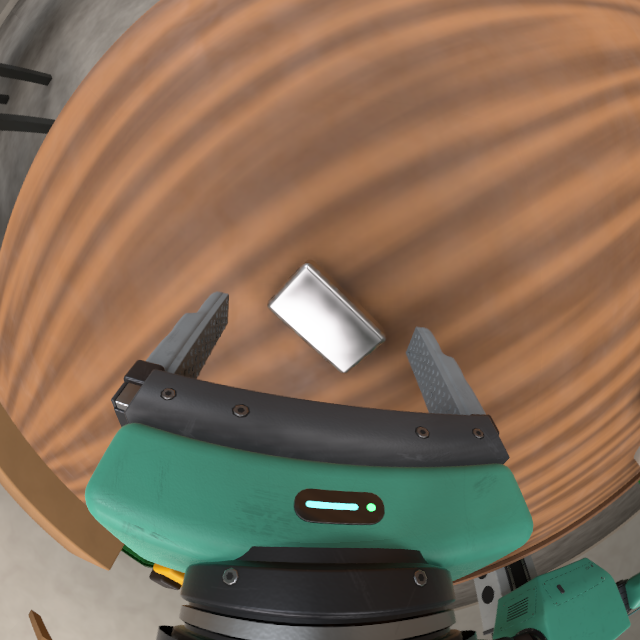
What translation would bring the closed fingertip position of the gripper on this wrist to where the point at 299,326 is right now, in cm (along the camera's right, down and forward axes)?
(-1.4, 0.1, 0.9)

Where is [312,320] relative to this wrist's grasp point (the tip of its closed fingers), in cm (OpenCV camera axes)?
(-0.6, -0.3, 0.7)

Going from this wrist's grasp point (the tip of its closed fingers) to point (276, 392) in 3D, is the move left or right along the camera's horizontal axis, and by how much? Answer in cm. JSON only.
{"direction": "left", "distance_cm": 3.5}

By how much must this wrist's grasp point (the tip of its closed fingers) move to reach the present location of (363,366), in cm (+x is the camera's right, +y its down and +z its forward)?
(3.0, 3.1, 3.5)

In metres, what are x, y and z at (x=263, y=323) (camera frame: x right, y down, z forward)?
(-0.039, 0.002, 0.195)

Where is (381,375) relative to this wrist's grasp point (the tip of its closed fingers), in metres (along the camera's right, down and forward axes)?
(0.044, 0.038, 0.037)

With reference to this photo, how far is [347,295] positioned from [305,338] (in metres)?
0.037

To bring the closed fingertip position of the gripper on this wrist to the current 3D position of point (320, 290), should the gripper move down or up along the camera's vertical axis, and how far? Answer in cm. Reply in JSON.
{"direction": "up", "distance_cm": 2.0}

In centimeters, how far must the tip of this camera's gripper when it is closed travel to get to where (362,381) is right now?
6.6

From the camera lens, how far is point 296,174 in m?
0.158

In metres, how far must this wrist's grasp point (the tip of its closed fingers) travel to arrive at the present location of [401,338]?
0.061

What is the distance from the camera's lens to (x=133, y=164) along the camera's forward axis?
0.525 feet

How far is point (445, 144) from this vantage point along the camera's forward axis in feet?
0.464

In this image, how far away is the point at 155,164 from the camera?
0.160 metres

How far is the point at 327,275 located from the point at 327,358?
53 mm

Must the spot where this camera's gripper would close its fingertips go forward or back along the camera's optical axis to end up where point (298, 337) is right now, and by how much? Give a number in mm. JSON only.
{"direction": "forward", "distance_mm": 32}

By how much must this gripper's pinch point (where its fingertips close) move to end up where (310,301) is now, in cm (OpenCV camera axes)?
(-0.7, -1.4, 0.3)

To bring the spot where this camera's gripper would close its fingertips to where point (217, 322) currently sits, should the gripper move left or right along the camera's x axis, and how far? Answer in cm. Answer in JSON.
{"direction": "left", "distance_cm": 5.4}

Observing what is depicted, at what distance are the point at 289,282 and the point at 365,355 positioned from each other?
0.216 feet

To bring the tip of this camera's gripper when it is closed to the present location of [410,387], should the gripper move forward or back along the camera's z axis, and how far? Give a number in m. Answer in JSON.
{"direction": "forward", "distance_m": 0.038}
